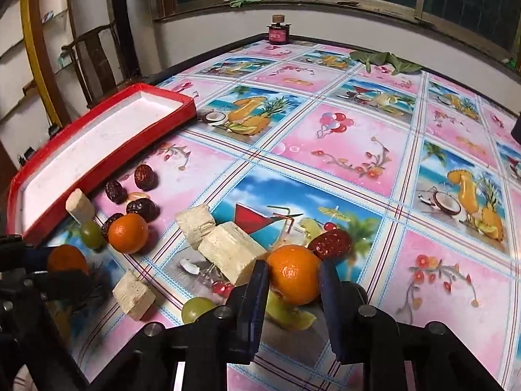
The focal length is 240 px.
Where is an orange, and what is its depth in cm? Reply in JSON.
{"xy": [293, 265], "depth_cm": 12.5}
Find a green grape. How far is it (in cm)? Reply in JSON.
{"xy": [195, 307], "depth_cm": 11.6}
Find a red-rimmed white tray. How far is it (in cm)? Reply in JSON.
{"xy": [137, 116], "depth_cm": 29.0}
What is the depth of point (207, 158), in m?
0.226
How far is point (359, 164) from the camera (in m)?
0.226
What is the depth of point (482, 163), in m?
0.242
